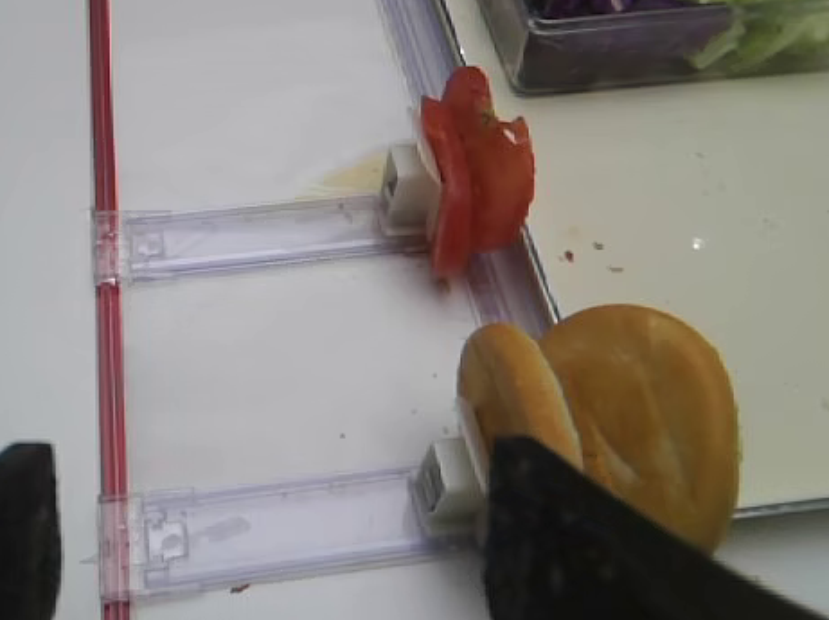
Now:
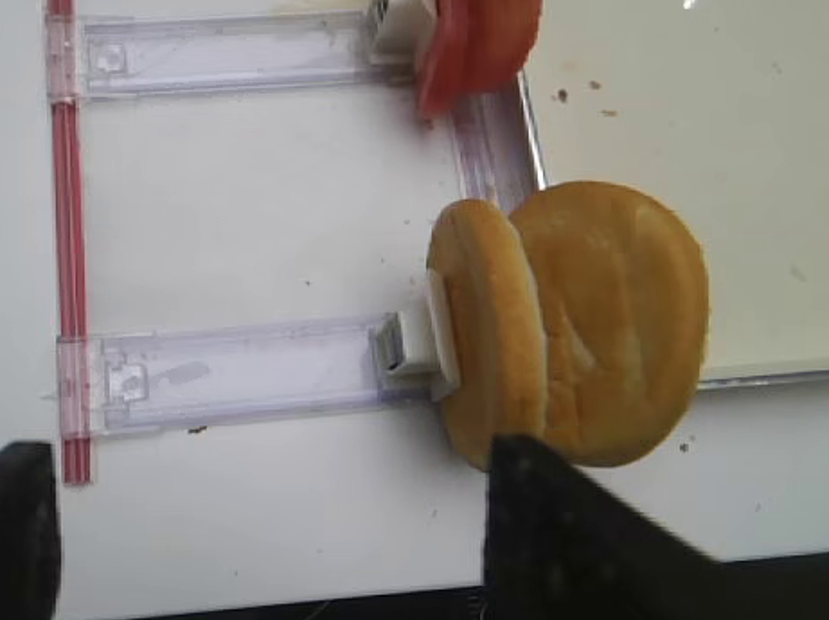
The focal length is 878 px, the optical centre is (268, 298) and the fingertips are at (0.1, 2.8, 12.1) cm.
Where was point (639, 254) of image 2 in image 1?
[658, 361]
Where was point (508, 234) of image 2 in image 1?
[527, 344]
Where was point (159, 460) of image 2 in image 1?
out of view
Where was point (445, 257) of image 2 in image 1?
[472, 385]
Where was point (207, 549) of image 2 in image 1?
out of view
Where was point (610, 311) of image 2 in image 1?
[641, 421]
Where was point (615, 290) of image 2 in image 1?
[642, 399]
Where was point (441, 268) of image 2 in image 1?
[470, 396]
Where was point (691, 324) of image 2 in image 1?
[720, 419]
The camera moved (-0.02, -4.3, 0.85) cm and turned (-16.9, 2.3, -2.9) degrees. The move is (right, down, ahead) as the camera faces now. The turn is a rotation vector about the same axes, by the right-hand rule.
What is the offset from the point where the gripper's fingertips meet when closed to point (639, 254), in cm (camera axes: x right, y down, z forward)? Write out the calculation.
Same point in image 1: (658, 361)
Lens distortion: small
Without the rotation = (658, 361) rotated by (16.9, -2.3, 2.9) degrees = (626, 119)
Shift in y = 119 − 254 = -135 px
Pixels from centre = 119 − 298 = -179 px
Depth = (focal length × move down − pixels from centre × move ahead) ÷ shift = (878 × (-4.3) − (-179) × 0.85) ÷ (-135) = (-3775.4 − (-152.15)) ÷ (-135) = -3623.25 ÷ (-135) = 26.8 cm
Right of the camera = (x − centre x) × depth ÷ focal length = (639 − 268) × 26.8 ÷ 878 = 11.3 cm
Down from the camera = (y − centre y) × depth ÷ focal length = (254 − 298) × 26.8 ÷ 878 = -1.3 cm
Offset = (right, down, depth) − fingertips = (11.3, -1.3, 26.8) − (0.1, 2.8, 12.1) = (11.2, -4.1, 14.7) cm
Would closing now pinch that exact spot? no
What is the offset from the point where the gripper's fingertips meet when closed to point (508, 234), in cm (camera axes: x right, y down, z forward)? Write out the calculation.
Same point in image 1: (527, 344)
Lens distortion: small
Without the rotation = (527, 344) rotated by (16.9, -2.3, 2.9) degrees = (499, 94)
Shift in y = 94 − 234 = -140 px
Pixels from centre = 94 − 298 = -204 px
Depth = (focal length × move down − pixels from centre × move ahead) ÷ shift = (878 × (-4.3) − (-204) × 0.85) ÷ (-140) = (-3775.4 − (-173.4)) ÷ (-140) = -3602 ÷ (-140) = 25.7 cm
Right of the camera = (x − centre x) × depth ÷ focal length = (508 − 268) × 25.7 ÷ 878 = 7.0 cm
Down from the camera = (y − centre y) × depth ÷ focal length = (234 − 298) × 25.7 ÷ 878 = -1.9 cm
Offset = (right, down, depth) − fingertips = (7.0, -1.9, 25.7) − (0.1, 2.8, 12.1) = (6.9, -4.7, 13.6) cm
Would closing now pinch that exact spot? no
